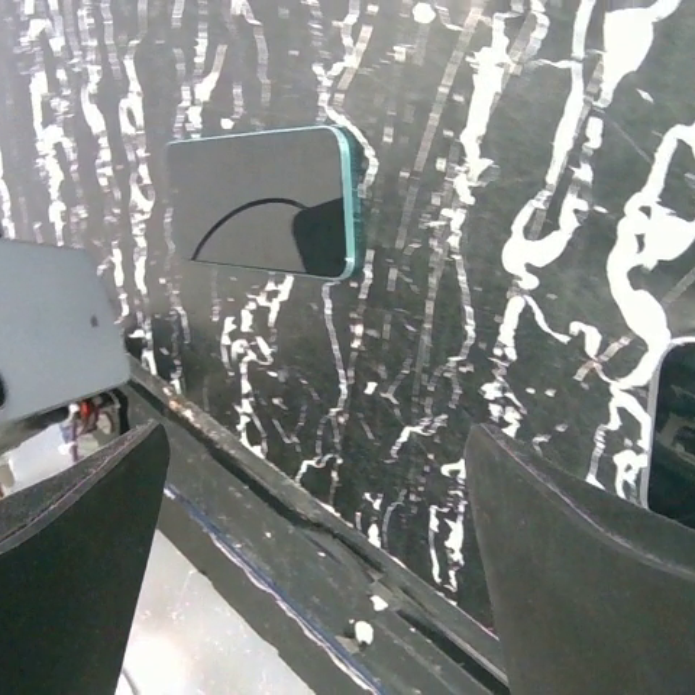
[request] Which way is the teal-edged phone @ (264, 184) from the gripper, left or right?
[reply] left
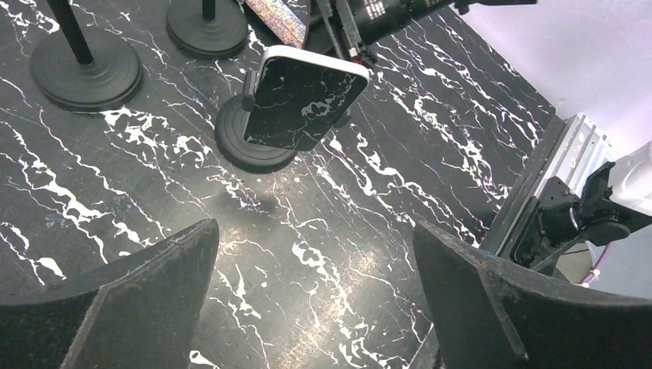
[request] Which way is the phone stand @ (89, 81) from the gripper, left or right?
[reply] left
